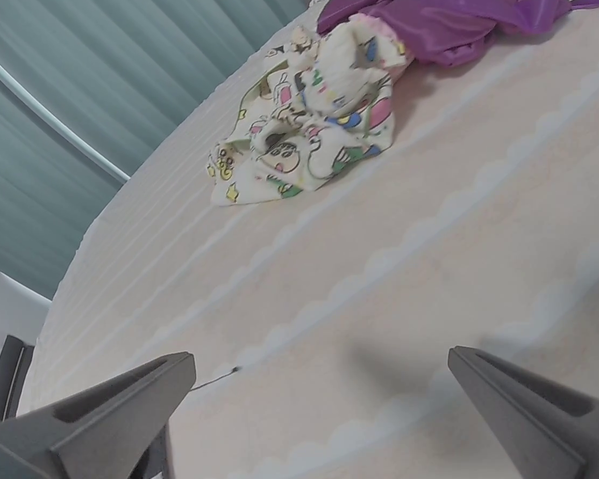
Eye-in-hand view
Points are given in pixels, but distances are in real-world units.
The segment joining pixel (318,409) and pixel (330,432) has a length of 1.4 centimeters.
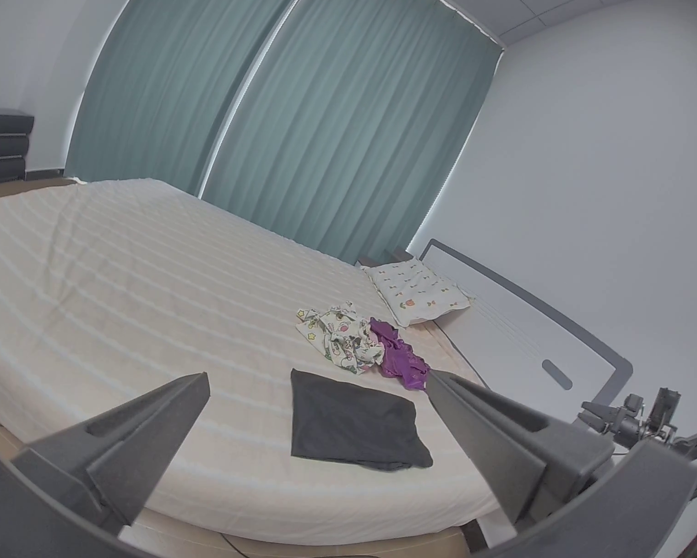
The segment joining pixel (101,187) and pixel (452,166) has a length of 242.3 centimeters.
